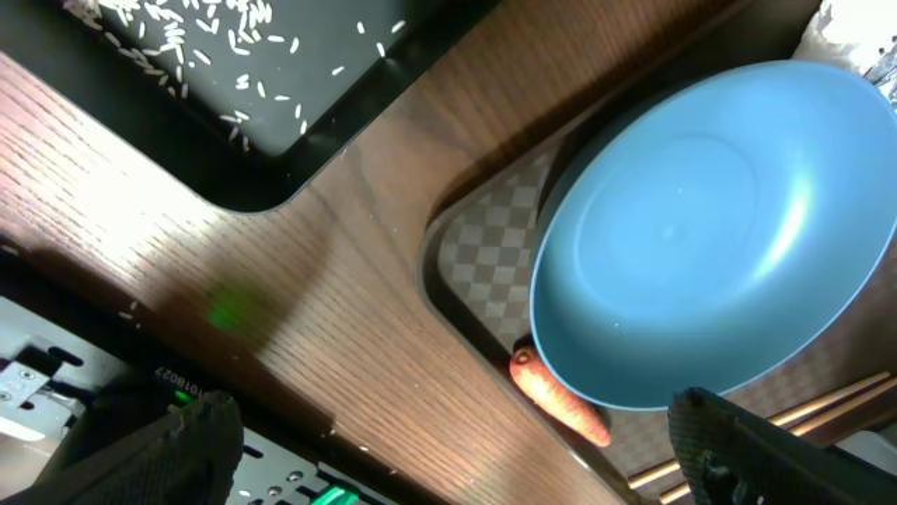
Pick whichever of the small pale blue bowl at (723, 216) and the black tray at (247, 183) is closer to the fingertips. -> Nearer: the black tray
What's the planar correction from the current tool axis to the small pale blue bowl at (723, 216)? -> Right 16.2 cm, down 2.6 cm
